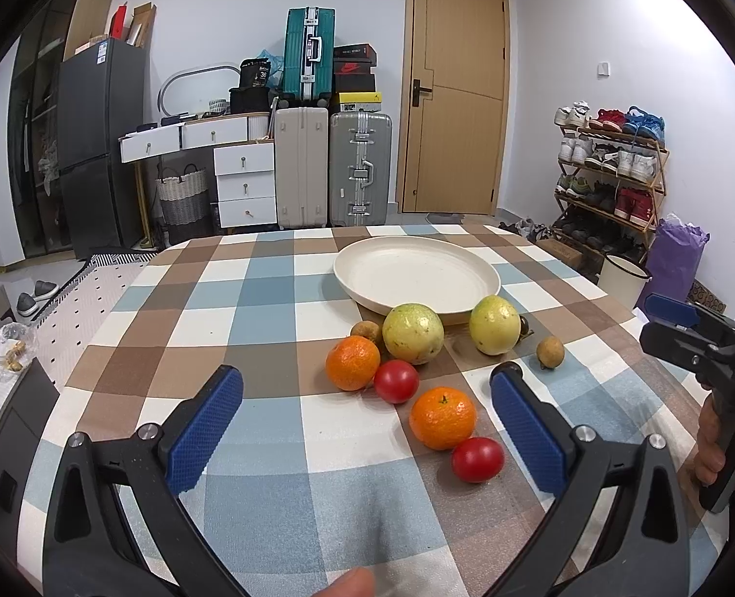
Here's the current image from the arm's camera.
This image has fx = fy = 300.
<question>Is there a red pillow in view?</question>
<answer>No</answer>
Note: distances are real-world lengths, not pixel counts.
<question>Distance from the spot at pixel x=500, y=331 to the spot at pixel x=596, y=256? No need to be exact.</question>
<answer>1.8 m</answer>
<question>Find a shoe rack. Give the pixel, then the depth in meters.</question>
<answer>x=612, y=172, 1.2 m</answer>
<question>Depth to the empty cream plate, please. No need to be exact.</question>
<answer>0.4 m</answer>
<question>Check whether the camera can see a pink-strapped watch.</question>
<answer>No</answer>
